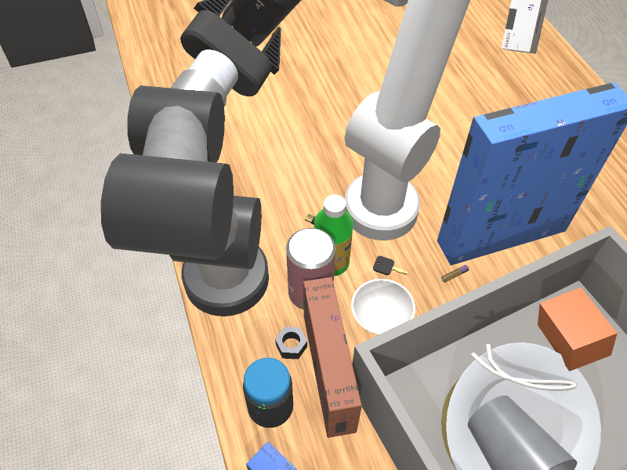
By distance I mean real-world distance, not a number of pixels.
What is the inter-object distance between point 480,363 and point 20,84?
6.670 ft

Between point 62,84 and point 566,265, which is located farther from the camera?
point 62,84

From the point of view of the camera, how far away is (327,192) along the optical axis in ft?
3.402

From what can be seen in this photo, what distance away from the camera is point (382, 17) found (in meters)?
1.314

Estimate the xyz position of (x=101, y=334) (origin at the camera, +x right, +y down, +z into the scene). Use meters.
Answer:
(-0.557, 0.261, 1.636)

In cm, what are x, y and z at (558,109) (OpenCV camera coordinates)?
(30.3, -15.6, 77.1)

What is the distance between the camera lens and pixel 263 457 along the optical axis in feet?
2.434

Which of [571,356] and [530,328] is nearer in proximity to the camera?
[571,356]

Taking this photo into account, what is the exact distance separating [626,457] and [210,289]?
0.588 metres

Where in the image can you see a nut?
(291,334)

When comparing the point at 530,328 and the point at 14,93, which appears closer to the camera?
the point at 530,328

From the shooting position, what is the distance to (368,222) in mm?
958

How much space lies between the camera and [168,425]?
58.94 inches

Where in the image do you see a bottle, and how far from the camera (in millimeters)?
[337,229], 855 millimeters

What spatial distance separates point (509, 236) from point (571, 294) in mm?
184

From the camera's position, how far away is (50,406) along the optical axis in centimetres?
152.2

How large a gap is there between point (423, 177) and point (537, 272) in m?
0.302

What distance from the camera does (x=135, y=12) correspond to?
1.319 meters

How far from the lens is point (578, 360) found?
29.43 inches
